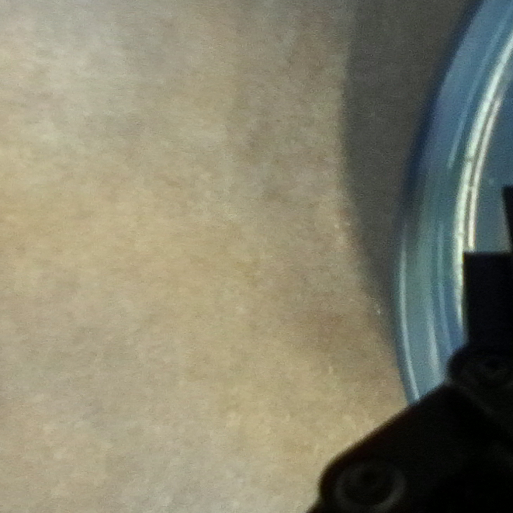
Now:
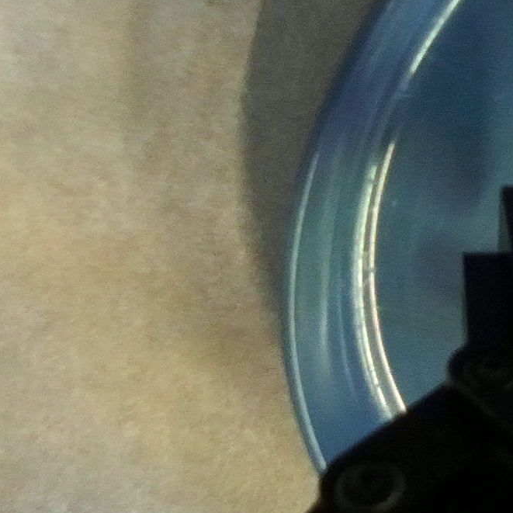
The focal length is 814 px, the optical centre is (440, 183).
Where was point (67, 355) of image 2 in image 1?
[171, 346]
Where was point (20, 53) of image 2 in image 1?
[129, 50]
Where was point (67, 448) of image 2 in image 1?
[171, 440]
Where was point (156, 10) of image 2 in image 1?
[259, 1]
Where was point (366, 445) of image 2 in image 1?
on the gripper
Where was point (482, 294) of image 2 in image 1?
on the gripper
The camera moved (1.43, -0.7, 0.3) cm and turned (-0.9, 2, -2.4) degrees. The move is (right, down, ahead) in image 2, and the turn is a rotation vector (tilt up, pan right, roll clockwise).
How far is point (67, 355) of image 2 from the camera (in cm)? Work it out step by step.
Same point in image 1: (171, 346)
Lens distortion: small
Corrected for the turn = (171, 346) rotated by (0.9, -2, 2.4) degrees = (134, 323)
Parallax in x = 134 - 67 = 67 px
Pixels from centre = 134 - 440 = -306 px
Depth = (focal length · move right - pixels from centre · move ahead) / parallax = (814 · 1.43 - (-306) · 0.3) / 67 = (1164.02 - (-91.8)) / 67 = 1255.82 / 67 = 18.7 cm
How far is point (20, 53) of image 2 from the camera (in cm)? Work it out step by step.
Same point in image 1: (129, 50)
Lens distortion: small
Corrected for the turn = (129, 50) rotated by (0.9, -2, 2.4) degrees = (101, 21)
Parallax in x = 101 - 20 = 81 px
Pixels from centre = 101 - 440 = -339 px
Depth = (focal length · move right - pixels from centre · move ahead) / parallax = (814 · 1.43 - (-339) · 0.3) / 81 = (1164.02 - (-101.7)) / 81 = 1265.72 / 81 = 15.6 cm
